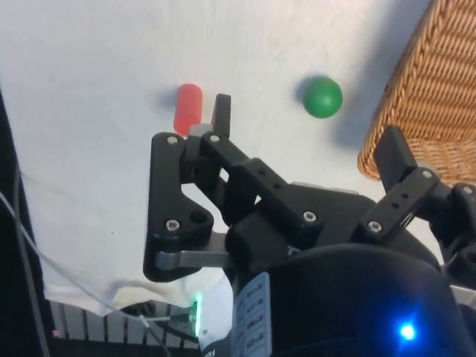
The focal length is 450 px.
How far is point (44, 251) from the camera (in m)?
0.747
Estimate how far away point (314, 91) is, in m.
0.482
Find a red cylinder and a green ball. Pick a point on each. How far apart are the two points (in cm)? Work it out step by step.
Red cylinder: at (189, 104), depth: about 48.3 cm
Green ball: at (323, 93), depth: about 47.9 cm
Gap in the image plane: about 14.2 cm
Depth gap = 48.3 - 47.9 = 0.4 cm
Straight-line distance = sqrt(gap in the image plane^2 + depth gap^2) = sqrt(14.2^2 + 0.4^2) = 14.2 cm
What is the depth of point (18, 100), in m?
0.529
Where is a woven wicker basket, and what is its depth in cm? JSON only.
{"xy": [428, 100], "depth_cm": 50.7}
